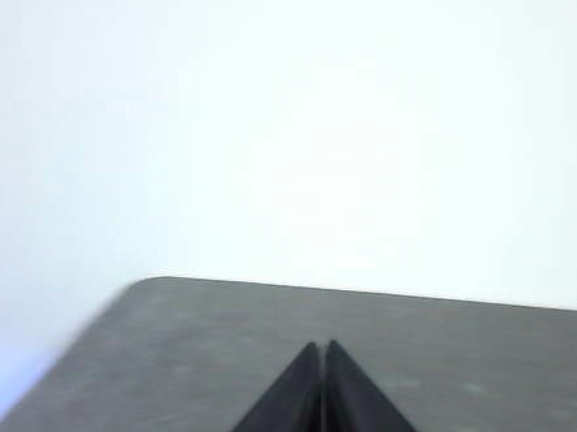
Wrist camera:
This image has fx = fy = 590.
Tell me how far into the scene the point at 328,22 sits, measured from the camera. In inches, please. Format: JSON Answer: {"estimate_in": 27.8}
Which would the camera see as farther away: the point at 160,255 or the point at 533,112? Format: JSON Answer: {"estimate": "point at 160,255"}
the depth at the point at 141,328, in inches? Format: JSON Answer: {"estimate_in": 28.6}
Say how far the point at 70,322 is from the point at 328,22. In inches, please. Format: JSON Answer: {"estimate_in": 22.1}
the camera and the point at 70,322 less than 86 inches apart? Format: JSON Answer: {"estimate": true}
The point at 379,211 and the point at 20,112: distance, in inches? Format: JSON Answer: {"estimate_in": 18.9}
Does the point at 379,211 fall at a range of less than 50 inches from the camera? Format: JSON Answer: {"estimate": true}
